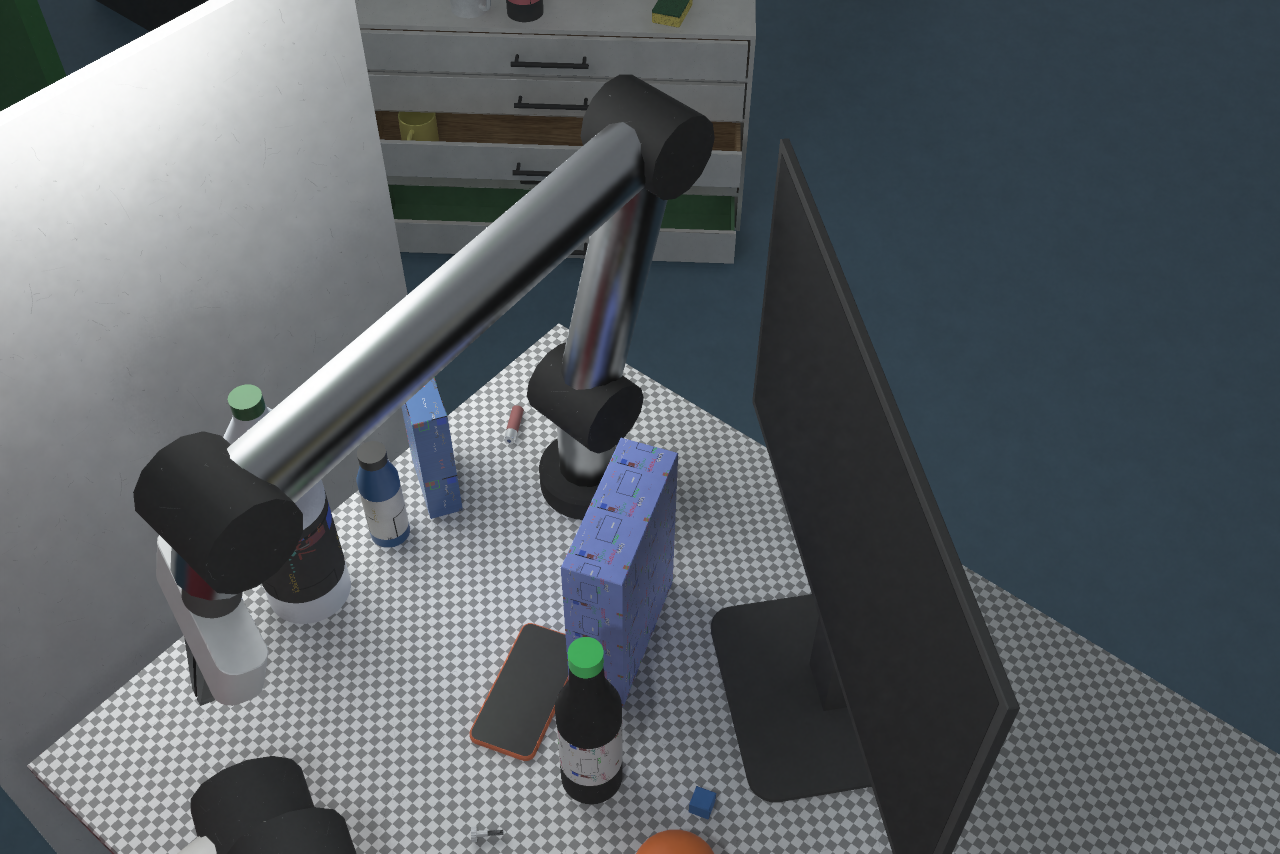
**Question:** Which sits closer to the camera, the bolt near column 484, row 833 or the battery near column 513, row 424, in this frame?
**Answer:** the bolt

**Question:** Distance of the bottle near column 381, row 496 from camera < 0.61 m? True or false?
**Answer:** false

**Question:** Depth estimate for pixel column 375, row 523, please. Report lengths in m. Round it.
**Answer:** about 1.4 m

**Question:** what is distance between the bottle near column 381, row 496 and the box near column 623, row 559
Report lengths in m. Round it.
**Answer:** about 0.3 m

